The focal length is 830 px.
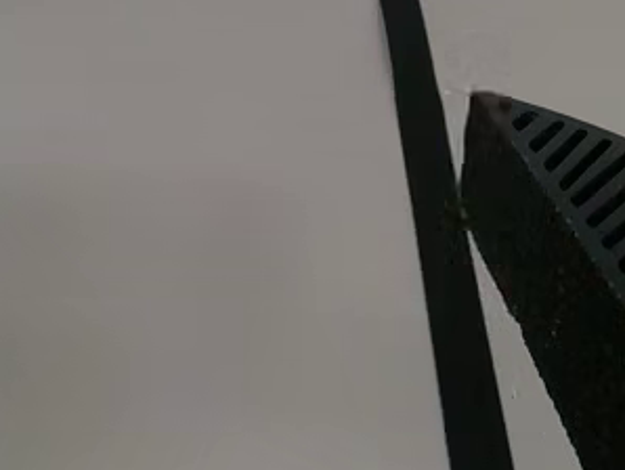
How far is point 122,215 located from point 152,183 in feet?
0.074

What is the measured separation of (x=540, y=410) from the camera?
0.351 metres

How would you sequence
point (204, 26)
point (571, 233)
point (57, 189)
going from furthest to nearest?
point (204, 26)
point (57, 189)
point (571, 233)

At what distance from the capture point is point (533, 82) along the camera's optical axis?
463mm

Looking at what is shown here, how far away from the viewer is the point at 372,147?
1.387 ft

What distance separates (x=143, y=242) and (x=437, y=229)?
0.450 feet

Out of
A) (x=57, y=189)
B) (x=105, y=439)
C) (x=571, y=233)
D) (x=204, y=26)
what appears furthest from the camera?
(x=204, y=26)

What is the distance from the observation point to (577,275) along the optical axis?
9.2cm

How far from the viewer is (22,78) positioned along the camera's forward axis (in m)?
0.426

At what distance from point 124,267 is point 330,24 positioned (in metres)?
0.198

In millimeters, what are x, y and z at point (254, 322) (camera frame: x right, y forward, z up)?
(-25, 359, -36)

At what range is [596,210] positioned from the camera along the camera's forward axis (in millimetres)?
94

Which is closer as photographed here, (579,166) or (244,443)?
(579,166)

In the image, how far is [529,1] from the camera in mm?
503

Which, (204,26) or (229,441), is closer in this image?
(229,441)

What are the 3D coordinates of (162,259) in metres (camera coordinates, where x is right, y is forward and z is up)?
(-0.068, 0.372, -0.010)

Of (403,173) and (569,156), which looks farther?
(403,173)

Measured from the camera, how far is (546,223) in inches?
3.89

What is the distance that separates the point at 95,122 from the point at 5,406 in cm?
15.2

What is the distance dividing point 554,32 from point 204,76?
210 millimetres

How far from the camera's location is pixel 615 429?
0.286ft

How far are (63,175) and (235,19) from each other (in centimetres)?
14.4

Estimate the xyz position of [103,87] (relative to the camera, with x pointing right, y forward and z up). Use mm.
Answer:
(-112, 428, 79)
